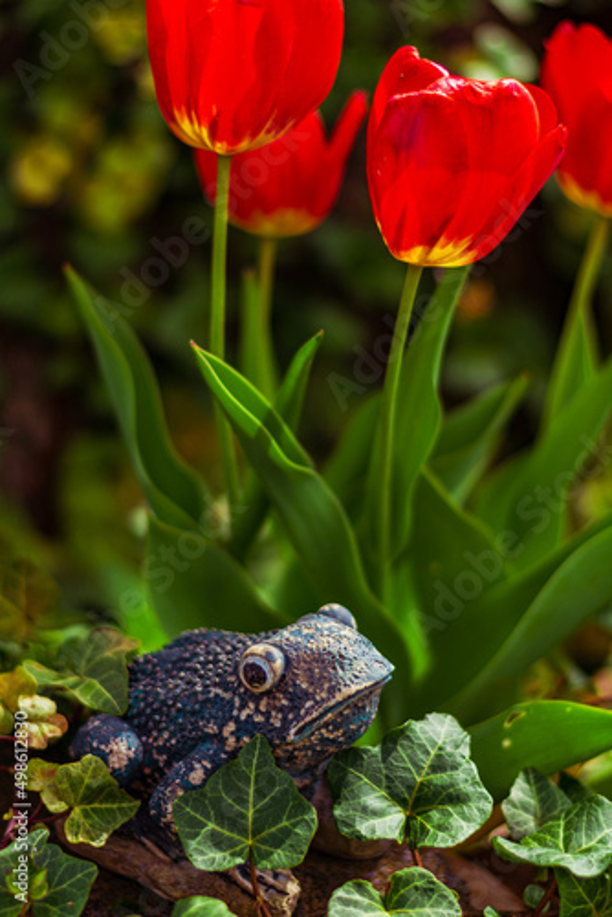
Input: Give me the range from the camera to the green tulip leaf at pixel (306, 514). I need it in centimeters.
Output: 56
Input: Jaw opening for the red tulip at pixel (455, 160)? I need it in centimeters.
Output: 6
Input: Grasp planning: width of the garden frog figurine? I need it in centimeters.
Output: 6
Input: What's the length of the vector from the green tulip leaf at pixel (306, 514) to the tulip stem at pixel (220, 321)? I need it in centimeters.
Output: 8
